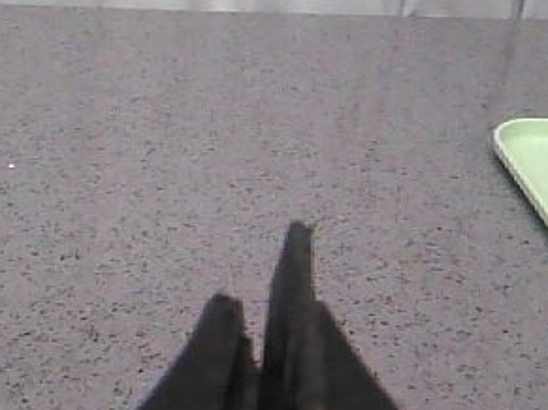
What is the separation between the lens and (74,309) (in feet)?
1.38

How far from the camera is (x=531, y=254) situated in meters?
0.48

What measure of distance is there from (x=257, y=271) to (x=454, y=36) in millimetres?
394

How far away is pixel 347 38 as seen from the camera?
2.453 feet

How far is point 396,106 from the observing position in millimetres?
639

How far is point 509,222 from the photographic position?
1.675ft

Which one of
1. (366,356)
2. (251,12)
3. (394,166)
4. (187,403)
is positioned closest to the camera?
(187,403)

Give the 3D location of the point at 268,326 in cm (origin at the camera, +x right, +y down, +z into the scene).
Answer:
(-0.1, 1.7, 13.3)

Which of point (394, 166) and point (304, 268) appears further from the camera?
point (394, 166)

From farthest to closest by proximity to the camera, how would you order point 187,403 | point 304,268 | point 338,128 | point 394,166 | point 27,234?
point 338,128 → point 394,166 → point 27,234 → point 304,268 → point 187,403

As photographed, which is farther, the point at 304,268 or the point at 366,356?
the point at 366,356

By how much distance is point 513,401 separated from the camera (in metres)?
0.39

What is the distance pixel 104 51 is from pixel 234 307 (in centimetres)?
59.2

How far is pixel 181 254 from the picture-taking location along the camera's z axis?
1.518 ft

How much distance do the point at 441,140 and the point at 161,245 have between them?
0.22 meters

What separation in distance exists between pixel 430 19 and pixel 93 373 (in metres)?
0.52

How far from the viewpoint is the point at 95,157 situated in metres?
0.55

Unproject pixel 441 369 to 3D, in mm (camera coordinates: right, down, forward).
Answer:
(72, 70, 400)

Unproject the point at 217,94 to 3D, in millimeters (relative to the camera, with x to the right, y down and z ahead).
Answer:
(-39, -76, 634)

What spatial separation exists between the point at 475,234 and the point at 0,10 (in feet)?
1.47

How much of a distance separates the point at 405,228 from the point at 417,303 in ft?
0.22

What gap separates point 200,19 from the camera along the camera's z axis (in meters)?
0.76
